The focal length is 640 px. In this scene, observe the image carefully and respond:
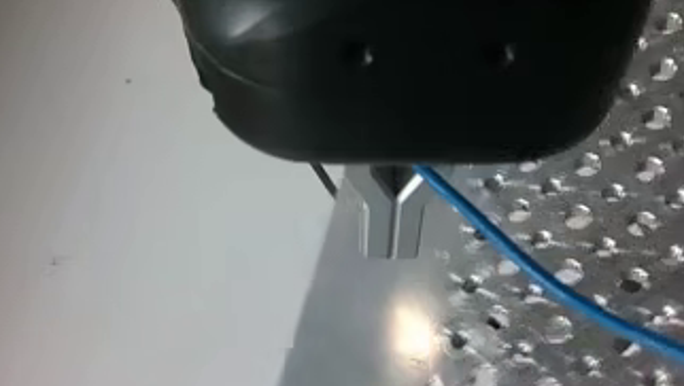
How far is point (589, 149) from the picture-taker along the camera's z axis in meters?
0.23

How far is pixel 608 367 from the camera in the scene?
0.20 m

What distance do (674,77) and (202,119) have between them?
20.7cm

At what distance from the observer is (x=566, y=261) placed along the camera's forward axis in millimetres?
219

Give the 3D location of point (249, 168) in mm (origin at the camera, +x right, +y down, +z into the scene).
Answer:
(-42, -11, 295)

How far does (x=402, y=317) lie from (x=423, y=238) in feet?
0.10

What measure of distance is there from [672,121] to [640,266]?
54 millimetres

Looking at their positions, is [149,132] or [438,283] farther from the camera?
[149,132]

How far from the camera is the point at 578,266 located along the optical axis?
0.712ft

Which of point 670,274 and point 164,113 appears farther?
point 164,113

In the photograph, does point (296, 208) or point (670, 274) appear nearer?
point (670, 274)

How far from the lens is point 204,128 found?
1.043ft

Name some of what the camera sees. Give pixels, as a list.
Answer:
- blue cable (566, 295)

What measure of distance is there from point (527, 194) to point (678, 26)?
0.275 feet

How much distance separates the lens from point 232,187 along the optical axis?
295mm

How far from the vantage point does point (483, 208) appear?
0.24 m

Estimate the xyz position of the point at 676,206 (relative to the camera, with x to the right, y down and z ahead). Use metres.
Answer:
(0.111, 0.005, 0.214)

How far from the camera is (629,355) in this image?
20.0 cm
